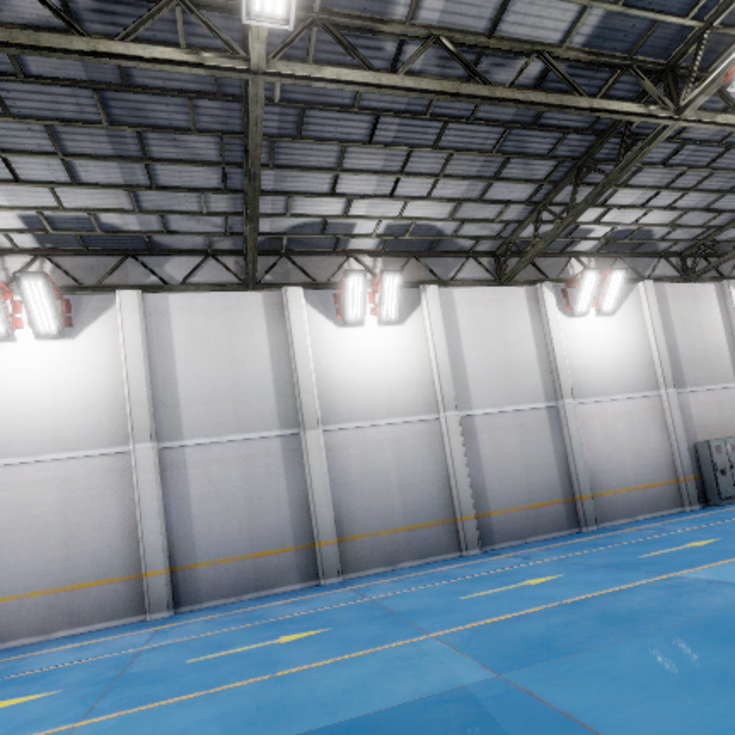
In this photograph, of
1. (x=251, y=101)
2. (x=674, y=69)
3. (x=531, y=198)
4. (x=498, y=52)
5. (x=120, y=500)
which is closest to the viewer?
(x=251, y=101)

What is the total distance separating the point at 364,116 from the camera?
37.1ft

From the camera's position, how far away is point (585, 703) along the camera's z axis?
3.80m

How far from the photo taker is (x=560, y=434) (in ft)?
53.8

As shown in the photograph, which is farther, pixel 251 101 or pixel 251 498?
pixel 251 498

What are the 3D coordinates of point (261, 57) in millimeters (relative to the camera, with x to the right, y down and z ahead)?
(-1353, -4131, 8248)

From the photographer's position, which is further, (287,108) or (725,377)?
(725,377)

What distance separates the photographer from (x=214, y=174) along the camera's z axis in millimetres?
12642

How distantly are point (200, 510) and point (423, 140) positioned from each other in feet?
32.8

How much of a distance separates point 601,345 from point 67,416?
50.6 ft

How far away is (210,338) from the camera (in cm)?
1504

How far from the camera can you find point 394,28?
9212mm

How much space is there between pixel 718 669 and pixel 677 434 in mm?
15145

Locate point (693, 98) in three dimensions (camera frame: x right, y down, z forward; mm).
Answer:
(5942, -4832, 9905)

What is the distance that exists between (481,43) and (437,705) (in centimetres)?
983

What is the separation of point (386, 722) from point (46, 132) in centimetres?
1120

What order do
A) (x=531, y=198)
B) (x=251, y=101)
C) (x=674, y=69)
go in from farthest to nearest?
(x=531, y=198)
(x=674, y=69)
(x=251, y=101)

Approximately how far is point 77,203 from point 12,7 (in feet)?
16.0

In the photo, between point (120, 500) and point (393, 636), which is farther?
point (120, 500)

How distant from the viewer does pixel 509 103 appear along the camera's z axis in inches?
373

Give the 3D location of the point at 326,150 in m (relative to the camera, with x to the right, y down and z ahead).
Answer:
(-0.75, -4.40, 12.19)

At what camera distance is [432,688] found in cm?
480

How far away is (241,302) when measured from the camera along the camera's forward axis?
15.5 m
